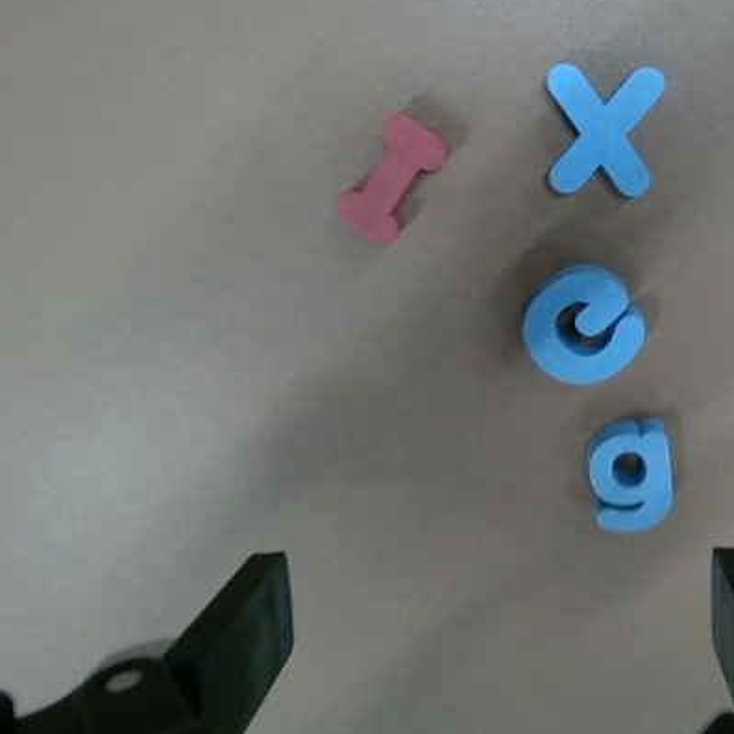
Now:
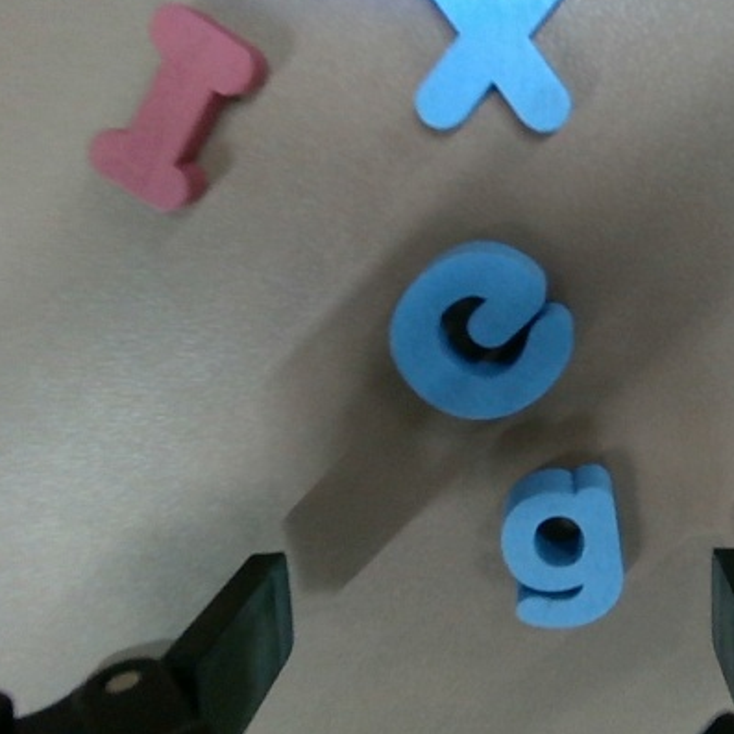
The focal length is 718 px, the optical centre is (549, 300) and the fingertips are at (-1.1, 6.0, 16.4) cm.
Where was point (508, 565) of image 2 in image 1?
[593, 485]
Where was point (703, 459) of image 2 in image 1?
[729, 414]
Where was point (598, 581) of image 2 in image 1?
[654, 498]
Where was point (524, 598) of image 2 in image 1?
[602, 510]
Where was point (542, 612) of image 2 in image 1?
[615, 521]
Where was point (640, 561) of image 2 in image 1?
[685, 484]
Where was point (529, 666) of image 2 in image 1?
[602, 562]
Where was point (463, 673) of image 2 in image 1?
[555, 566]
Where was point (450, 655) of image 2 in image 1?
[545, 553]
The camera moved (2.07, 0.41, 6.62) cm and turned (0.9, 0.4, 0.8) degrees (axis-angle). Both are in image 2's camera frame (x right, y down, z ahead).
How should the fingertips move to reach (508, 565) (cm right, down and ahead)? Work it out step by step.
Match in image 1: (593, 485)
Lens distortion: small
Without the rotation = (593, 485) rotated by (-0.9, -0.4, -0.8) degrees = (591, 496)
Parallax in x = 591 − 508 = 83 px
Pixels from centre = 591 − 549 = 42 px
Depth = (focal length × move right − pixels from centre × move ahead) ÷ parallax = (718 × 2.07 − 42 × 6.62) ÷ 83 = (1486.26 − 278.04) ÷ 83 = 1208.22 ÷ 83 = 14.6 cm
Right of the camera = (x − centre x) × depth ÷ focal length = (508 − 549) × 14.6 ÷ 718 = -0.8 cm
Down from the camera = (y − centre y) × depth ÷ focal length = (565 − 300) × 14.6 ÷ 718 = 5.4 cm
Offset = (right, down, depth) − fingertips = (-0.8, 5.4, 14.6) − (-1.1, 6.0, 16.4) = (0.3, -0.6, -1.8) cm
Between the fingers? yes
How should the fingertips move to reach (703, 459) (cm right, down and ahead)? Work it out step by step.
Match in image 1: (729, 414)
Lens distortion: small
Without the rotation = (729, 414) rotated by (-0.9, -0.4, -0.8) degrees = (726, 423)
Parallax in y = 423 − 459 = -36 px
Pixels from centre = 423 − 300 = 123 px
Depth = (focal length × move down − pixels from centre × move ahead) ÷ parallax = (718 × 0.41 − 123 × 6.62) ÷ (-36) = (294.38 − 814.26) ÷ (-36) = -519.88 ÷ (-36) = 14.4 cm
Right of the camera = (x − centre x) × depth ÷ focal length = (703 − 549) × 14.4 ÷ 718 = 3.1 cm
Down from the camera = (y − centre y) × depth ÷ focal length = (459 − 300) × 14.4 ÷ 718 = 3.2 cm
Offset = (right, down, depth) − fingertips = (3.1, 3.2, 14.4) − (-1.1, 6.0, 16.4) = (4.2, -2.8, -2.0) cm
Between the fingers? no
